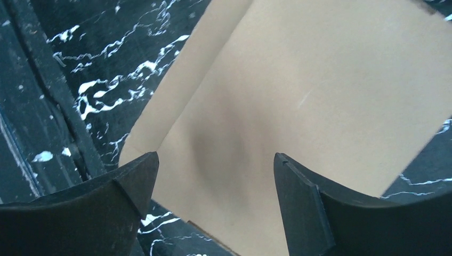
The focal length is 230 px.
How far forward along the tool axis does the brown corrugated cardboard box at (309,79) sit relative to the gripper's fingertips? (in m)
0.068

